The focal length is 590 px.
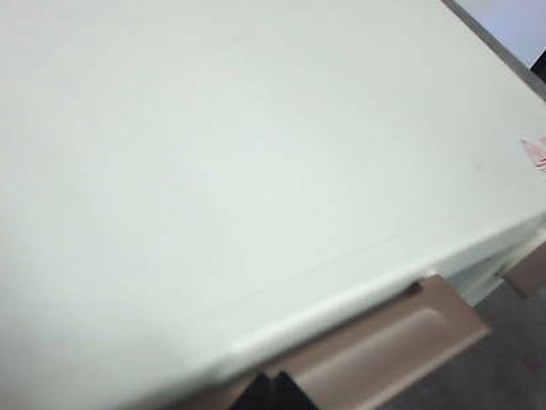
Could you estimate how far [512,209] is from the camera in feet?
0.763

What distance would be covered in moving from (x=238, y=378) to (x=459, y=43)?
241mm

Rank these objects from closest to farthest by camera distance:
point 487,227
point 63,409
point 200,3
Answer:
1. point 63,409
2. point 487,227
3. point 200,3

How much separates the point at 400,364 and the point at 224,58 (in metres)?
0.127

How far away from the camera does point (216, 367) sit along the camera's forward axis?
141mm

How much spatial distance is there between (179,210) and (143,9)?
97 mm

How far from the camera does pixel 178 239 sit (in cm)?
15.8

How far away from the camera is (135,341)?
13.4 cm

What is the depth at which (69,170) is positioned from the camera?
0.160m

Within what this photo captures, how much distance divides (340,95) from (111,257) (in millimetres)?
128

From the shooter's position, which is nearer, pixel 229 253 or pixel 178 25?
pixel 229 253

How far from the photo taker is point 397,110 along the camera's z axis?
0.820 feet

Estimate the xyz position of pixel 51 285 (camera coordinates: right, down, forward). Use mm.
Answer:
(-51, 18, 135)

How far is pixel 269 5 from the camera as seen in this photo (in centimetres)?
26.6

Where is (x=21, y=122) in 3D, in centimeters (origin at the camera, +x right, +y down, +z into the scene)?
(-6.9, -2.3, 16.5)

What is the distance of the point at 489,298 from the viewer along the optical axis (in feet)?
1.725

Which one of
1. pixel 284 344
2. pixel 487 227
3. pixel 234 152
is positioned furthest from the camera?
pixel 487 227

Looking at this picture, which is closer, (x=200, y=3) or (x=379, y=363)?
(x=379, y=363)

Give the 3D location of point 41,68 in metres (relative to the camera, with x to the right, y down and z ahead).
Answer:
(-0.069, -0.041, 0.182)

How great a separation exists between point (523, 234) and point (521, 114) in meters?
0.067

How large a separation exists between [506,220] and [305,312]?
0.350 feet

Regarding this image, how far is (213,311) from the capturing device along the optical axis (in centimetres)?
14.7

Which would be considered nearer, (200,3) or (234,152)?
(234,152)
